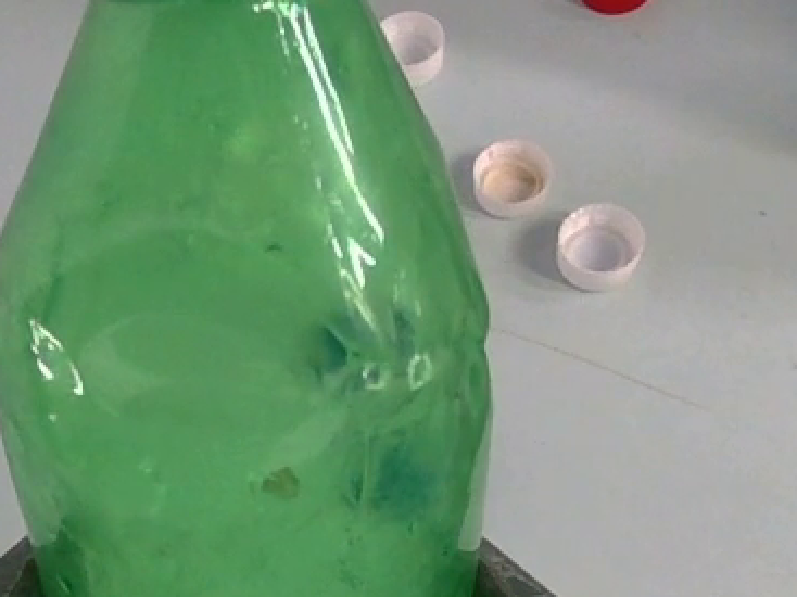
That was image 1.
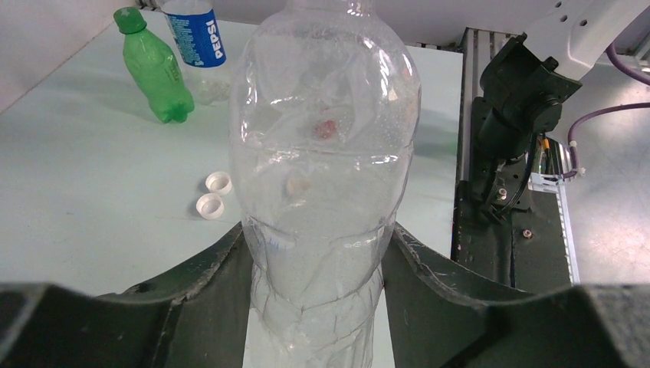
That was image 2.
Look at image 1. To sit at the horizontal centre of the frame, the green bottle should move right.
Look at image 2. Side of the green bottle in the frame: left.
